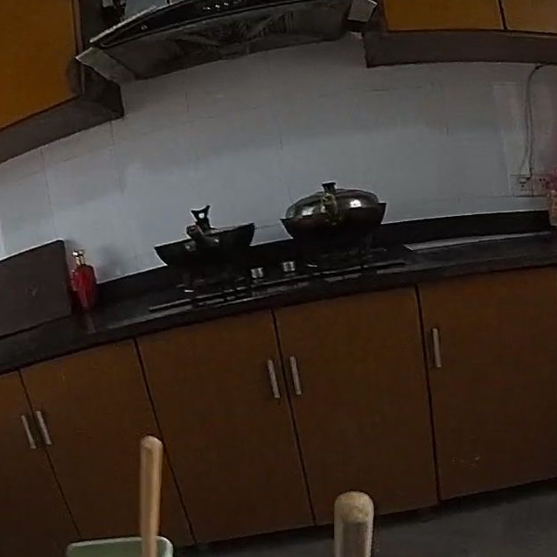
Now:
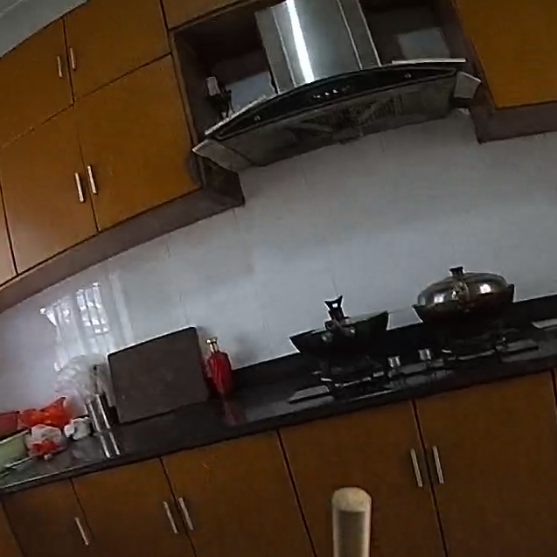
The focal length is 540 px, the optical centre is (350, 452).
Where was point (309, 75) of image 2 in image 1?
out of view
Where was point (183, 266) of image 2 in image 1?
[56, 178]
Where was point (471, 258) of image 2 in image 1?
[345, 176]
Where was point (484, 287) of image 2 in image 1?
[354, 202]
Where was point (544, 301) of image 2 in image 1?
[418, 224]
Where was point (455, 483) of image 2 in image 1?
[312, 396]
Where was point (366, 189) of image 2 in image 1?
[247, 105]
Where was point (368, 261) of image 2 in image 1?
[241, 176]
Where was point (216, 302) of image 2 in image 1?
[86, 216]
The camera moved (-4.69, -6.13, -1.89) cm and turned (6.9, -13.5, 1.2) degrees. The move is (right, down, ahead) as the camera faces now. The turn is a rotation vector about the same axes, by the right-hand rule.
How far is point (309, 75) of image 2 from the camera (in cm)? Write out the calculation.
Match in image 1: out of view, so can't triangulate
Depth ≈ 136.9 cm
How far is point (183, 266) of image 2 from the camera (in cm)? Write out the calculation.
Match in image 1: (56, 178)
Lens distortion: too large to triangulate
Depth ≈ 190.4 cm
